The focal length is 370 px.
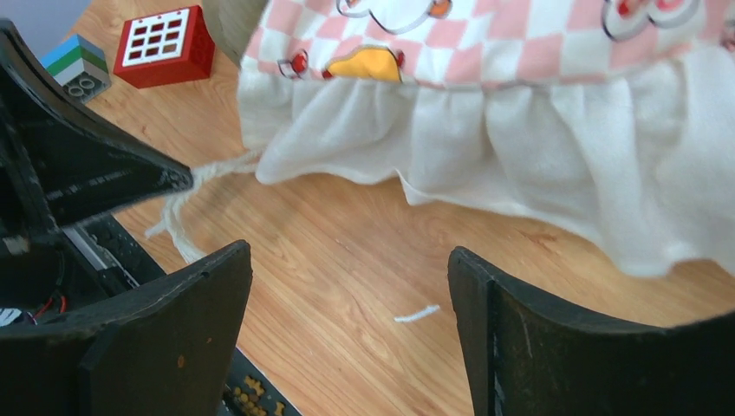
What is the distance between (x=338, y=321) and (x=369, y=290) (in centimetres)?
3.3

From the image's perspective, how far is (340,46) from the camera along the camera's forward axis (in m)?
0.186

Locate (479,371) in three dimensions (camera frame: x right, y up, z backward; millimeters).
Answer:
(33, -48, -107)

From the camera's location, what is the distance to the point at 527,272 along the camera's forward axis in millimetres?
251

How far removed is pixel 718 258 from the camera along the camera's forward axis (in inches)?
5.80

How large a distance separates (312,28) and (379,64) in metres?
0.047

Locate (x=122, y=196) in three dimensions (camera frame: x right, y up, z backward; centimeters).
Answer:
(-14.8, 0.6, -22.7)

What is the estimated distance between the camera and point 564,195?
0.177 meters

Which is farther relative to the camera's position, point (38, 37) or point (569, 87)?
point (38, 37)

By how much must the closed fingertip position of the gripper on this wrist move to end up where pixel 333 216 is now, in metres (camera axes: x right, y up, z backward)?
(-0.019, 0.010, -0.153)

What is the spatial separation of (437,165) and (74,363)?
0.167 m

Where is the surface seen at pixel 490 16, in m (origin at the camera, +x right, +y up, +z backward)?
(0.053, 0.080, -0.156)

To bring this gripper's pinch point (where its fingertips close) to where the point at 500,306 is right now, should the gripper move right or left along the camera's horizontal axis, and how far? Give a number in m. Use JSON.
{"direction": "right", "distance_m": 0.039}

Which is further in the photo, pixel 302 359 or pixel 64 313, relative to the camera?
pixel 64 313

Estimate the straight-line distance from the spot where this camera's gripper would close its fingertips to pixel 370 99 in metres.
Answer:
0.086

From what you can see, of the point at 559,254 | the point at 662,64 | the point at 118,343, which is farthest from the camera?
the point at 559,254

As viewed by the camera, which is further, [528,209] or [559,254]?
[559,254]

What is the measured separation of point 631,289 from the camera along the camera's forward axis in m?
0.231

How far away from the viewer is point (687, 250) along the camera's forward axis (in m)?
0.158

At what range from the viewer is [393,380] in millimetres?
259

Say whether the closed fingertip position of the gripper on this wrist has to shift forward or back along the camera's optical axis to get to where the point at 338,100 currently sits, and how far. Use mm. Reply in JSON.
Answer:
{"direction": "forward", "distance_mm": 47}

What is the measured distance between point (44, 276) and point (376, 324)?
313 millimetres

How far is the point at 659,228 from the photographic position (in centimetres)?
15.5

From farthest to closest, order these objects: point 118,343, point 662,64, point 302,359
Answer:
point 302,359, point 662,64, point 118,343

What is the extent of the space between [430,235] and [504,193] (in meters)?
0.082

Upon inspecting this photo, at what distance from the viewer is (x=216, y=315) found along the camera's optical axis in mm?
113

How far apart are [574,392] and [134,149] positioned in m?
0.240
